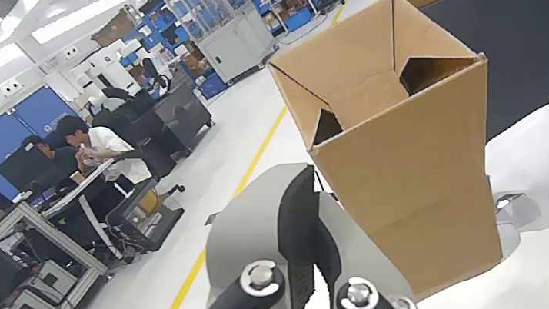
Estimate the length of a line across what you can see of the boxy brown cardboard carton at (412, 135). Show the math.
Real size ≈ 17.5 cm
Endpoints: (350, 18), (484, 270)
Size in pixels = √((484 - 350)² + (270 - 18)²) = 285 px
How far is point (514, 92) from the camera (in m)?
1.04
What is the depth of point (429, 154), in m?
0.17
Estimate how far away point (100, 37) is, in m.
6.38
